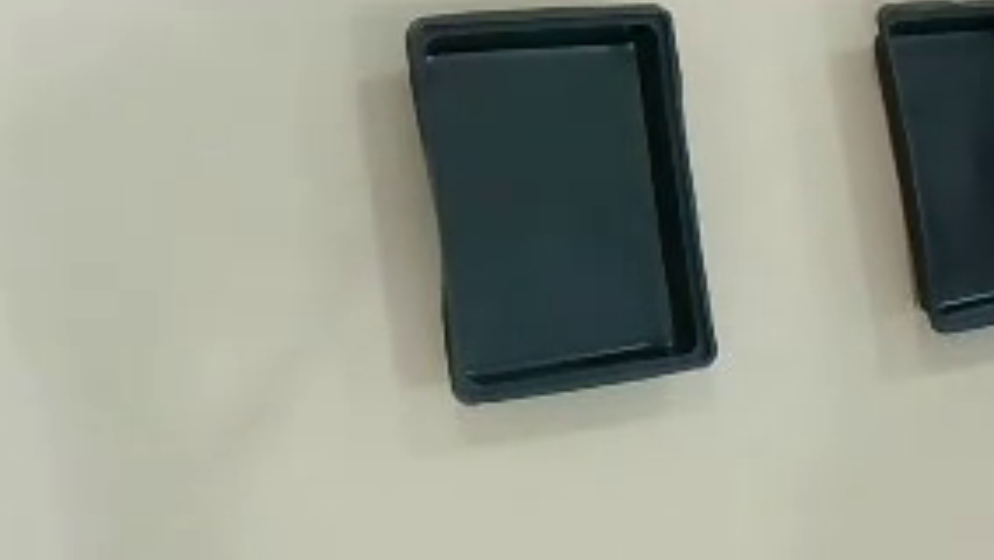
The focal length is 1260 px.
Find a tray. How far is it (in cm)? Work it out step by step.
Position in the image: (551, 120)
Endpoints: (536, 11), (585, 386)
Apparent size = √((585 - 536)² + (386 - 11)²) = 378 px
Actual size ≈ 19.0 cm
Depth = focal length · actual size / apparent size = 1260 · 19.0 / 378 = 63.3 cm
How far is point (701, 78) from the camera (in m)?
0.676
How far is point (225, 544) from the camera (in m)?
0.579
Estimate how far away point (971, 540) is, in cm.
74.1
